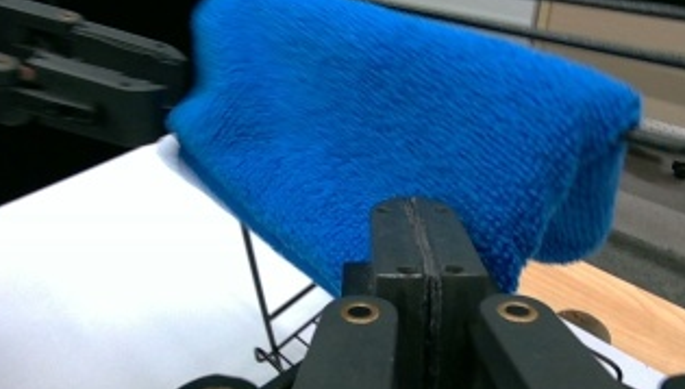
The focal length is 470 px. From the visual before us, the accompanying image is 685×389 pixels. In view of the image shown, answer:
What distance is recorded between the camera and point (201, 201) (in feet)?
1.78

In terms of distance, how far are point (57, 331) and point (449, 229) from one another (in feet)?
1.38

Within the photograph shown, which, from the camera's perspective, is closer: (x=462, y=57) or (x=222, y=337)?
(x=462, y=57)

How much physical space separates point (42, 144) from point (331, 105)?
1.56 m

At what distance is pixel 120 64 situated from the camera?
0.18 meters

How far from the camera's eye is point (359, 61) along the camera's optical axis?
148mm

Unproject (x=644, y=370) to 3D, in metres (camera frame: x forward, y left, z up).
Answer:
(0.336, -0.225, -0.131)

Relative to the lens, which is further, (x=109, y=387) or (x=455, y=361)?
(x=109, y=387)

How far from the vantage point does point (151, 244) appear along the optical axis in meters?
0.49

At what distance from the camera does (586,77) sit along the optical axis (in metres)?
0.11

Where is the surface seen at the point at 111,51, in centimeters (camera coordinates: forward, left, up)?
(18.1, 8.6, 5.3)

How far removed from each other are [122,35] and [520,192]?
6.17 inches

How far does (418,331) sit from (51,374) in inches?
15.59

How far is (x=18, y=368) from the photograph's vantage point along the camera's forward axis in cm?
37.8

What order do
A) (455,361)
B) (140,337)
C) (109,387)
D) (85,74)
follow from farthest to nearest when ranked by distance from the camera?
(140,337) > (109,387) > (85,74) > (455,361)

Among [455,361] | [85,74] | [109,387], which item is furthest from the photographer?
[109,387]

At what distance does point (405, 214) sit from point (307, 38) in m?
0.08

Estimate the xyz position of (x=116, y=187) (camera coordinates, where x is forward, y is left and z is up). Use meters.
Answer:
(0.574, 0.267, 0.008)

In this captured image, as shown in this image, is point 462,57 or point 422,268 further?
point 462,57

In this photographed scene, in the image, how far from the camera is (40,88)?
165 mm

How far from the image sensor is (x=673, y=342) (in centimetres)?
37.4

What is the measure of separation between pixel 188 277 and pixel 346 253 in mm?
350

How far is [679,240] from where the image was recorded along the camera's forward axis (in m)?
1.29
